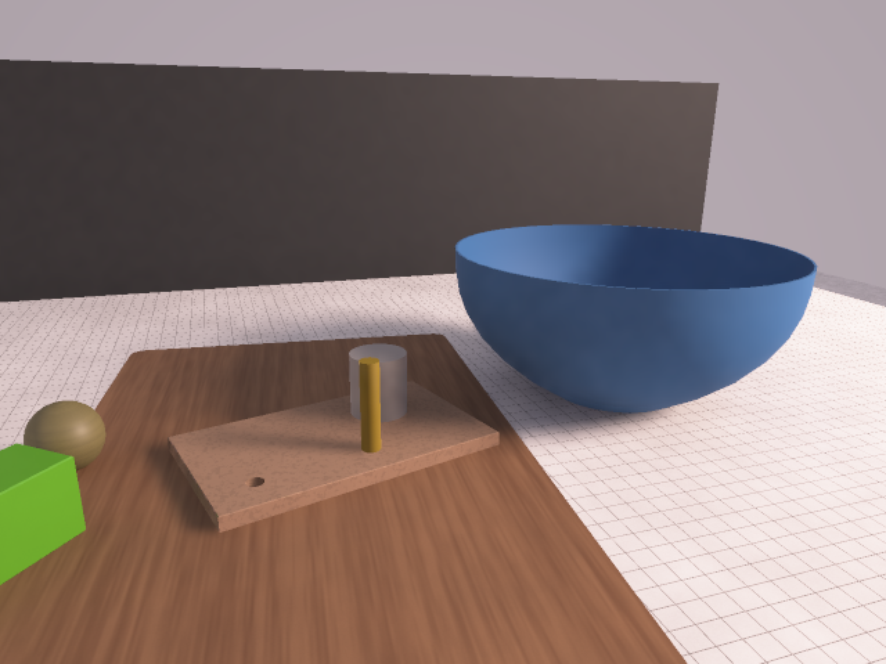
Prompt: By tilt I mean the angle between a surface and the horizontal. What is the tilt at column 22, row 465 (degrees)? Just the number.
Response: 0

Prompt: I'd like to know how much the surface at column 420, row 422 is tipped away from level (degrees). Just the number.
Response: 0

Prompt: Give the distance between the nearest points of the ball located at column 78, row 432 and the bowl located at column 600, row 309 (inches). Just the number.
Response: 10

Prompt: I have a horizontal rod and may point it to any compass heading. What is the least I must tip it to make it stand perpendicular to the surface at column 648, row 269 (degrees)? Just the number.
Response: 18

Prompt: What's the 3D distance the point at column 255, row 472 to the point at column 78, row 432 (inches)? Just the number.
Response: 4

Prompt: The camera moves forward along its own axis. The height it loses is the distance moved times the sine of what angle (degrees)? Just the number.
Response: 17

